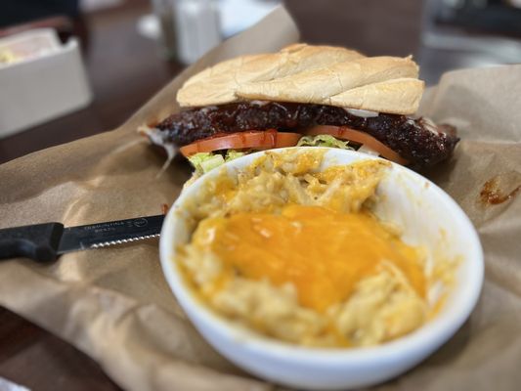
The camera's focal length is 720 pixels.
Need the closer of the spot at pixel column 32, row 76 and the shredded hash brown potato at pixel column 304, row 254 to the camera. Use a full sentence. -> Comparing the spot at pixel column 32, row 76 with the shredded hash brown potato at pixel column 304, row 254, the nearer to the camera is the shredded hash brown potato at pixel column 304, row 254.
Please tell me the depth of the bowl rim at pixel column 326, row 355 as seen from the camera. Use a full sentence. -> In camera coordinates, the bowl rim at pixel column 326, row 355 has a depth of 254 millimetres.
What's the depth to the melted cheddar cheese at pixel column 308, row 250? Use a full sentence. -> The melted cheddar cheese at pixel column 308, row 250 lies at roughly 286 millimetres from the camera.
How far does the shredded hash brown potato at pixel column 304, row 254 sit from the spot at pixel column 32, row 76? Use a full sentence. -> The 3D distance between the spot at pixel column 32, row 76 and the shredded hash brown potato at pixel column 304, row 254 comes to 258 millimetres.
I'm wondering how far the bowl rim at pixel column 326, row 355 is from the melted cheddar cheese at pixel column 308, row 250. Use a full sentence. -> The melted cheddar cheese at pixel column 308, row 250 and the bowl rim at pixel column 326, row 355 are 47 millimetres apart.
